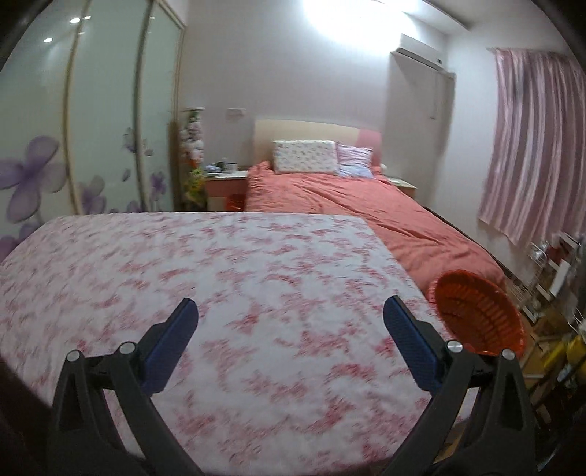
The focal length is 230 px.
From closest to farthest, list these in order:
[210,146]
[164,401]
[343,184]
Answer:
[164,401] < [343,184] < [210,146]

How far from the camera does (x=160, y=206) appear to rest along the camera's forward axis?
184.0 cm

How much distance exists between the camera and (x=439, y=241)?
1114 millimetres

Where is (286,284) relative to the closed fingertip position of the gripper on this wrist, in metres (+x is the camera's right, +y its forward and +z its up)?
(-0.010, 0.232, -0.037)

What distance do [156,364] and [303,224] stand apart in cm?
51.2

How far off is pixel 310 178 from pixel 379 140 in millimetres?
1095

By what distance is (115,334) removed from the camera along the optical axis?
0.22m

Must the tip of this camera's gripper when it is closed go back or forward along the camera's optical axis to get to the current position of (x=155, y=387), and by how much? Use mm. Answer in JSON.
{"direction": "back", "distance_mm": 70}

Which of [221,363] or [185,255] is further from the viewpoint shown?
[185,255]

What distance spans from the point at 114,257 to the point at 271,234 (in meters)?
0.36

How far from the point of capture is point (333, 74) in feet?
6.50

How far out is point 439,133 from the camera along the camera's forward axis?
2.46 metres

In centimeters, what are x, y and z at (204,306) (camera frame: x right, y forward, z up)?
(-12.8, 29.9, -9.7)

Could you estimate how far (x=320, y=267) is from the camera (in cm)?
41.1

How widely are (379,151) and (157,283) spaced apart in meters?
2.65

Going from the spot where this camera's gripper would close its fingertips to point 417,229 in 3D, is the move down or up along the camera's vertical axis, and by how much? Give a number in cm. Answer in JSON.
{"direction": "up", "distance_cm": 10.0}

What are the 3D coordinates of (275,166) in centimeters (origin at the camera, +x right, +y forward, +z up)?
(-17.1, 209.1, 71.1)

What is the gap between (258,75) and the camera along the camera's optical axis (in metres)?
1.89

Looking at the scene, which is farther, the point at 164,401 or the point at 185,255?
the point at 185,255

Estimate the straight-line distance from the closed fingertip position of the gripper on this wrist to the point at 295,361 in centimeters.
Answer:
15.1

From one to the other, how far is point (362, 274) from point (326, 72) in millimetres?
2476

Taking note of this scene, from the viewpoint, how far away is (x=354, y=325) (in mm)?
291

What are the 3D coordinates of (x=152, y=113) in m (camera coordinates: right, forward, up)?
(-1.177, 1.398, 1.061)

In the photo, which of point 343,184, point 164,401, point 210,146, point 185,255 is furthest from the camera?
point 210,146

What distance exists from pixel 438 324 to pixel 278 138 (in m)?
2.25

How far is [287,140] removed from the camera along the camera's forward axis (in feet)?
7.18
